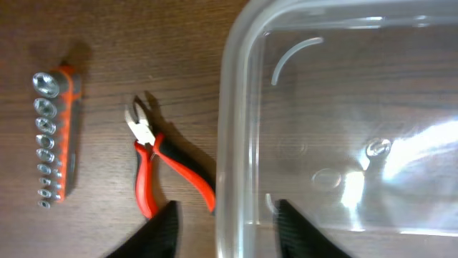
* **horizontal and vertical TCP correction for the container seen at (339, 74):** Right 7.1cm, up 3.9cm.
* **fingertip plane to the container seen at (339, 74):** 7.8cm.
* **side offset from the gripper to the pliers seen at (152, 144):** Left 5.6cm.
